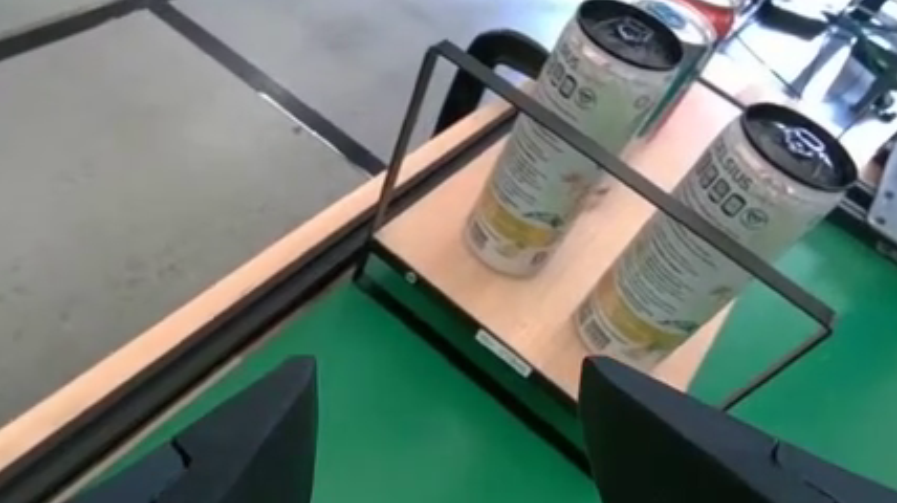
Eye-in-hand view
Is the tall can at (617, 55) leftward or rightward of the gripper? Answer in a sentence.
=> Horizontally, the tall can at (617, 55) is offset from the gripper to the right.
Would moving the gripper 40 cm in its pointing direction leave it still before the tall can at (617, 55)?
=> no
